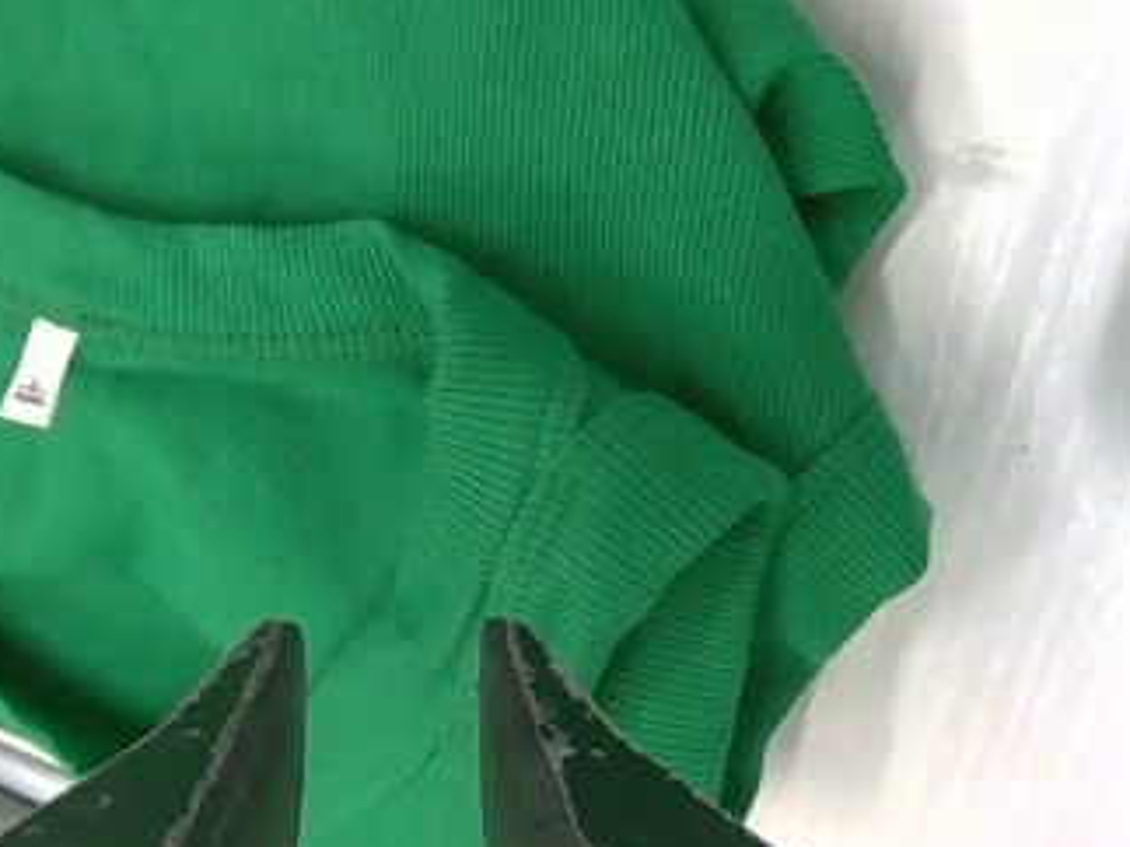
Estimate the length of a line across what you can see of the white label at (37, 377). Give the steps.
Physical span: about 1.8 cm
Endpoints: (22, 422), (55, 326)
Span in the image = sqrt((55 - 22)^2 + (422 - 326)^2) = 102 px
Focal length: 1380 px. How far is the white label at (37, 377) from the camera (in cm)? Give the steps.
Depth = focal length * physical span / span in the image = 1380 * 1.8 / 102 = 24.4 cm
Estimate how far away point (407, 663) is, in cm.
22.3
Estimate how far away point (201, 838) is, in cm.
8.6
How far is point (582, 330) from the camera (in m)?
0.21
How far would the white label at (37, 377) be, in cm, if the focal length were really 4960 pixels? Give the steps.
Depth = focal length * physical span / span in the image = 4960 * 1.8 / 102 = 87.5 cm
